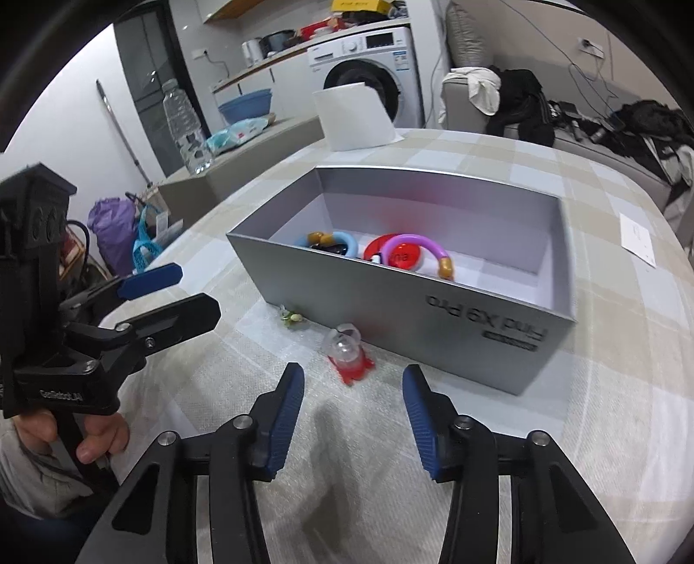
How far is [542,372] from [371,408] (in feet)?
0.32

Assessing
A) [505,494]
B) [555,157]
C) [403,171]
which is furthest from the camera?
[555,157]

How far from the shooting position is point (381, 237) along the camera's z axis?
0.21 metres

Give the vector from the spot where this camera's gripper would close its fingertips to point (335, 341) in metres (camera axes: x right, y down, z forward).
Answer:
(-0.011, -0.016, 0.007)

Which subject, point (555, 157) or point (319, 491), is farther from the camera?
point (555, 157)

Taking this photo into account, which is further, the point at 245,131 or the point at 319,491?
the point at 245,131

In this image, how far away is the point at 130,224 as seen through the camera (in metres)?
0.86

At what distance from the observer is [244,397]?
14.3 cm

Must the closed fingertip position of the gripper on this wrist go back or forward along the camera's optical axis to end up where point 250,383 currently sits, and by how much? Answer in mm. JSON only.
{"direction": "forward", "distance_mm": 20}

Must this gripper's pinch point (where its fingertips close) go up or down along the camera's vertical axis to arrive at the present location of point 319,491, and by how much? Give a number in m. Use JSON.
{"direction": "down", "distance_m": 0.053}

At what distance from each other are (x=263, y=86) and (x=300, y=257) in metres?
2.02

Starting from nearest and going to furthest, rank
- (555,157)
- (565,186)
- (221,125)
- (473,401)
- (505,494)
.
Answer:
1. (505,494)
2. (473,401)
3. (565,186)
4. (555,157)
5. (221,125)

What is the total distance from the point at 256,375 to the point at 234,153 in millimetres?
482

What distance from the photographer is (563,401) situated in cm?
10.3

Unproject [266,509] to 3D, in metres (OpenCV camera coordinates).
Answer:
(-0.044, 0.103, 0.097)

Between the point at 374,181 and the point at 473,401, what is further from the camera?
the point at 374,181

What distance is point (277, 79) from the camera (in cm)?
126.8

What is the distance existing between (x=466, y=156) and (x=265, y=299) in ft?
1.11

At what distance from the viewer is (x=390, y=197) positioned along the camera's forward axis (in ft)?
0.60

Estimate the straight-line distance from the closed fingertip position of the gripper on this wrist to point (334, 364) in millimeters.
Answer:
21

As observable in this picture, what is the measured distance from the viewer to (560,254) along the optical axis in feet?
0.33

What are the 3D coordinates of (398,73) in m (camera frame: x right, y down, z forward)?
(0.212, -1.105, 0.935)

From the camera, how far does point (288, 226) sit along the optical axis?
0.628 ft

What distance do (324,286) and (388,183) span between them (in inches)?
3.79

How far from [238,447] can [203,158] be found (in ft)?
1.81

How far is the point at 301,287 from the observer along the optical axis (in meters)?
0.15

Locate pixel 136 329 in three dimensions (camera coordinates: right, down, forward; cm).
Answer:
(-9.2, 1.2, 8.5)
